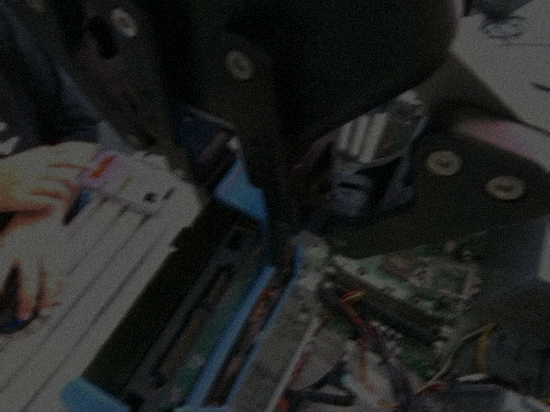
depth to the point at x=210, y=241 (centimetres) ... 13.1
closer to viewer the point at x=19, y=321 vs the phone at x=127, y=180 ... point at x=19, y=321
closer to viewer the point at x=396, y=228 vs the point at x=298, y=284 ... point at x=396, y=228
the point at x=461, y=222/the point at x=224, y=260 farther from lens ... point at x=224, y=260
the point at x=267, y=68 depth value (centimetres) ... 6.2
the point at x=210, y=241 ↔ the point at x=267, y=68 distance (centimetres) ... 8.3
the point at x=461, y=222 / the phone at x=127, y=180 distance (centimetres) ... 53.8
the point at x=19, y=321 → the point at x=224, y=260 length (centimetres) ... 42.0
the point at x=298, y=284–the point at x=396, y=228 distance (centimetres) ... 29.6
